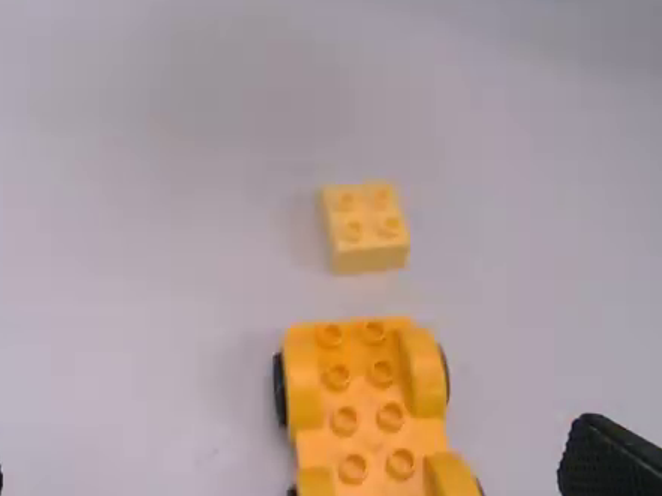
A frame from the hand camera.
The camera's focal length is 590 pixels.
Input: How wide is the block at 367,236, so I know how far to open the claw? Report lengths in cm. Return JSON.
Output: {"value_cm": 3.4}
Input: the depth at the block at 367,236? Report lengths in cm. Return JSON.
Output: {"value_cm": 25.1}
